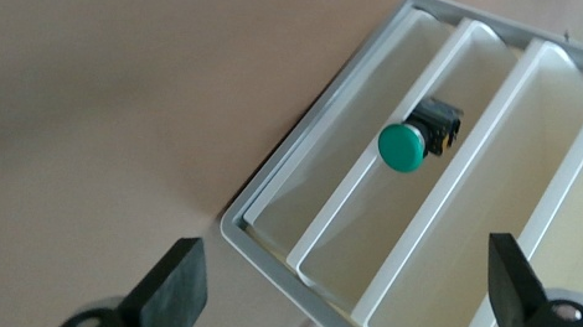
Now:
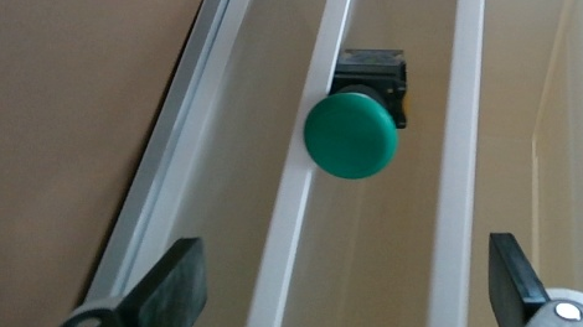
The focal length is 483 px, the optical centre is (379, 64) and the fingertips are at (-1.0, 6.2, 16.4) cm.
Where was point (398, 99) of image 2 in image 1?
[441, 139]
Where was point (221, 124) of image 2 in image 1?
[350, 112]
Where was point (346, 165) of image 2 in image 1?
[394, 162]
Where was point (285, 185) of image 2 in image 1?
[360, 160]
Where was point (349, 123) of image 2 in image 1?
[401, 140]
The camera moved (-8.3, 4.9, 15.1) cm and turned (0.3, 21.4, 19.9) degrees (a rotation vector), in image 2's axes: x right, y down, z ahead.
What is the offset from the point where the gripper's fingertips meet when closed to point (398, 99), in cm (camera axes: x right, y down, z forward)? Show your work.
Match in image 1: (441, 139)
Lens distortion: small
Without the rotation = (441, 139) rotated by (-0.3, -21.4, -19.9) degrees = (285, 148)
Shift in x = 285 - 398 = -113 px
Pixels from centre = 285 - 379 = -94 px
Depth = (focal length × move right - pixels from centre × move ahead) / shift = (483 × (-8.3) - (-94) × 15.1) / (-113) = (-4008.9 - (-1419.4)) / (-113) = -2589.5 / (-113) = 22.9 cm
Right of the camera = (x - centre x) × depth / focal length = (398 - 379) × 22.9 / 483 = 0.9 cm
Down from the camera = (y - centre y) × depth / focal length = (99 - 64) × 22.9 / 483 = 1.7 cm
Offset = (right, down, depth) - fingertips = (0.9, 1.7, 22.9) - (-1.0, 6.2, 16.4) = (1.9, -4.5, 6.5) cm
Between the fingers? no
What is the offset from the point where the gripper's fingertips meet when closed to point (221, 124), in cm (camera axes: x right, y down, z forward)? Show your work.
Match in image 1: (350, 112)
Lens distortion: small
Without the rotation = (350, 112) rotated by (-0.3, -21.4, -19.9) degrees = (181, 160)
Shift in x = 181 - 221 = -40 px
Pixels from centre = 181 - 379 = -198 px
Depth = (focal length × move right - pixels from centre × move ahead) / shift = (483 × (-8.3) - (-198) × 15.1) / (-40) = (-4008.9 - (-2989.8)) / (-40) = -1019.1 / (-40) = 25.5 cm
Right of the camera = (x - centre x) × depth / focal length = (221 - 379) × 25.5 / 483 = -8.3 cm
Down from the camera = (y - centre y) × depth / focal length = (124 - 64) × 25.5 / 483 = 3.2 cm
Offset = (right, down, depth) - fingertips = (-8.3, 3.2, 25.5) - (-1.0, 6.2, 16.4) = (-7.3, -3.0, 9.1) cm
Between the fingers? no
